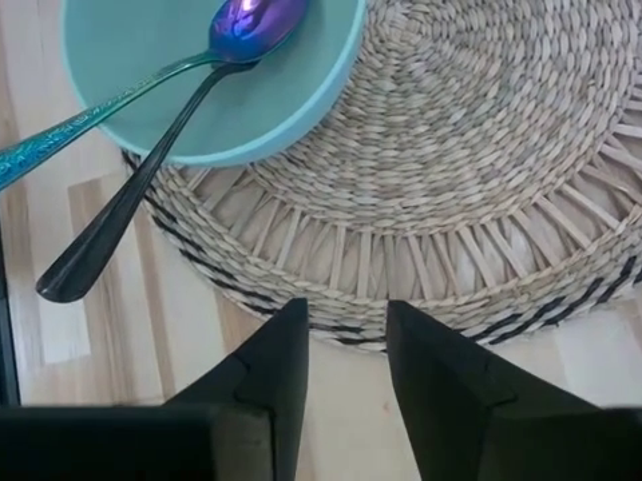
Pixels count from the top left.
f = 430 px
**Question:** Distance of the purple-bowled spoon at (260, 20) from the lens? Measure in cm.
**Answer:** 22.4 centimetres, roughly.

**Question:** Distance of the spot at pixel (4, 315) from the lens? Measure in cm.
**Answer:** 27.9 centimetres, roughly.

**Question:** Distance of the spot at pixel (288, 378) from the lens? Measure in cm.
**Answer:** 7.0 centimetres, roughly.

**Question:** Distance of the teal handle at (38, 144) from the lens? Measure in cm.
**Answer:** 18.3 centimetres, roughly.

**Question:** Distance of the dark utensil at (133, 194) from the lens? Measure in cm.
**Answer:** 17.1 centimetres, roughly.

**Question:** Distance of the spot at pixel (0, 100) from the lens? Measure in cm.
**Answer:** 30.2 centimetres, roughly.

